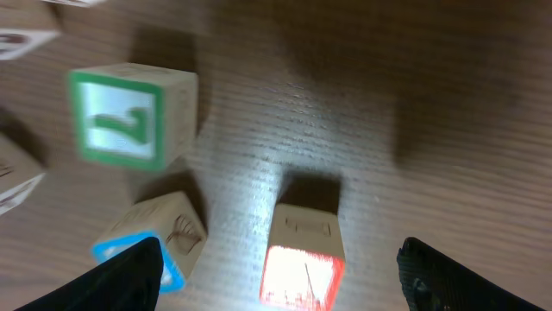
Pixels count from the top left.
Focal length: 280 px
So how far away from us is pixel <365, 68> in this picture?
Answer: about 4.1 in
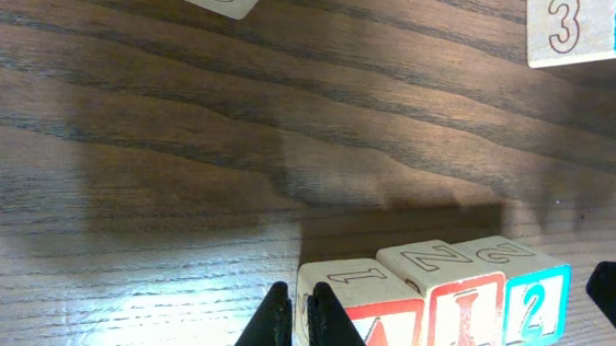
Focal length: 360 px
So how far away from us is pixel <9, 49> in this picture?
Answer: about 3.3 in
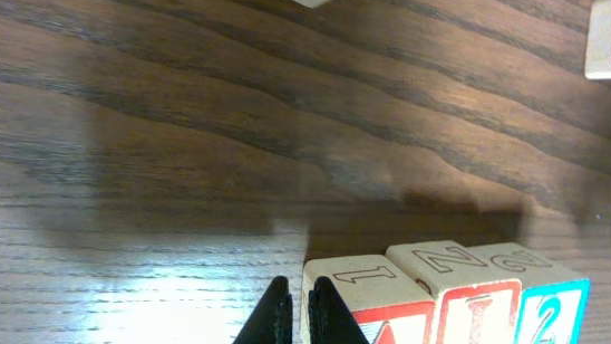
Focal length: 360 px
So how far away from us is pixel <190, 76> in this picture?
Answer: about 3.7 in
